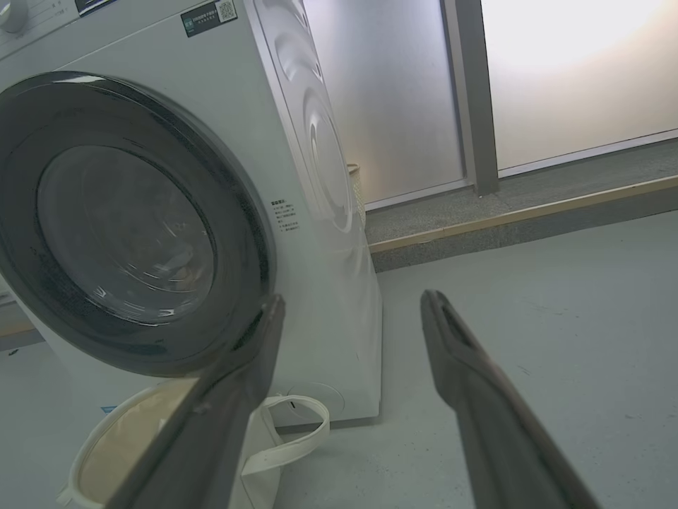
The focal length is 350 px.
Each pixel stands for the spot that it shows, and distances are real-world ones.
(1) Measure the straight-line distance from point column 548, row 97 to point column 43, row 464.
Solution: 1979 mm
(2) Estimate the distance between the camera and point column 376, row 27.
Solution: 1224 mm
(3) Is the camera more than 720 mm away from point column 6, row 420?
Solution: yes
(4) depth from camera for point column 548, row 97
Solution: 1302 mm
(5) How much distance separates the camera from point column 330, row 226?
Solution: 585 mm
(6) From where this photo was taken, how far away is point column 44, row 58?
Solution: 463 mm
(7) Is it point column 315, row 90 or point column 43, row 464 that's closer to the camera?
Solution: point column 315, row 90
